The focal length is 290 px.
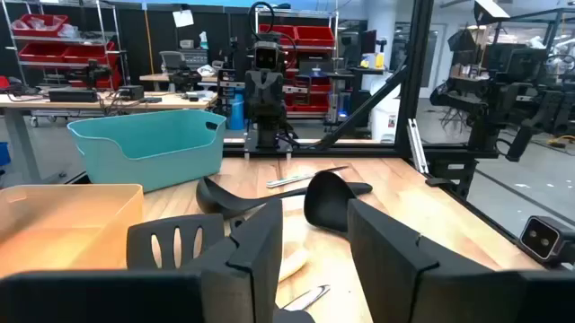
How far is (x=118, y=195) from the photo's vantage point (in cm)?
43.0

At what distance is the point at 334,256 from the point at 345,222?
0.203 ft

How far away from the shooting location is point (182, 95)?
2367mm

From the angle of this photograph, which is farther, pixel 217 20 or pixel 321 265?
pixel 217 20

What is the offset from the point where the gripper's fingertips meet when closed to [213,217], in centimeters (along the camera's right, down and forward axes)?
(-11.4, 5.4, 28.7)

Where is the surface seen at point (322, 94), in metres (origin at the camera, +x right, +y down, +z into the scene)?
(0.558, -1.173, 4.890)

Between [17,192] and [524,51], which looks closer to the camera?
[17,192]

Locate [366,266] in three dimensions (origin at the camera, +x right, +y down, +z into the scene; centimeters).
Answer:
(2.3, 3.0, 8.6)

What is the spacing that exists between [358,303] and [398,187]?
35.1cm

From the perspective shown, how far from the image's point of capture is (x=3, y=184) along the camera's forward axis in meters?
2.514

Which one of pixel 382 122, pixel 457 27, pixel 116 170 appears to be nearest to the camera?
pixel 116 170

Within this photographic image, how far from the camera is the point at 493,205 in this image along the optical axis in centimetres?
247.7

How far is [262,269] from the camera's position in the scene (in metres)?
0.071

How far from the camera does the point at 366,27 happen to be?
483.6 cm

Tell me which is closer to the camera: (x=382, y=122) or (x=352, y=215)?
(x=352, y=215)

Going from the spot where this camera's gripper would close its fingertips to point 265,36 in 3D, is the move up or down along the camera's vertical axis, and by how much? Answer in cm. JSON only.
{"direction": "up", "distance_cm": 30.2}

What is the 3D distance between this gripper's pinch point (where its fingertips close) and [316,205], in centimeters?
34.5

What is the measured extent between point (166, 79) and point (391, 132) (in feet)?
11.423

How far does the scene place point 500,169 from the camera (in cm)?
331.5

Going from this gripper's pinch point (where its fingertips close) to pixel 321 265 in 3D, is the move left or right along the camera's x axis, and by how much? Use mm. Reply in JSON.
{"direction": "right", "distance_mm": 30}

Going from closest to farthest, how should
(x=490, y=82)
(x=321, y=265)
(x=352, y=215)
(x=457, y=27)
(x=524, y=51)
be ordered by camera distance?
(x=352, y=215), (x=321, y=265), (x=524, y=51), (x=490, y=82), (x=457, y=27)

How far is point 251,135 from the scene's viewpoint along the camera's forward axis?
82.1 centimetres

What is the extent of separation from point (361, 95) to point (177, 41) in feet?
10.442

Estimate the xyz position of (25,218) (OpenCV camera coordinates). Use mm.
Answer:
(-385, 79, 419)

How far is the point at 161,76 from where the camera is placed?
14.903ft

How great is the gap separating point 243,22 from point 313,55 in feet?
4.362

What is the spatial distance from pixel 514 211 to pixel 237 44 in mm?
4155
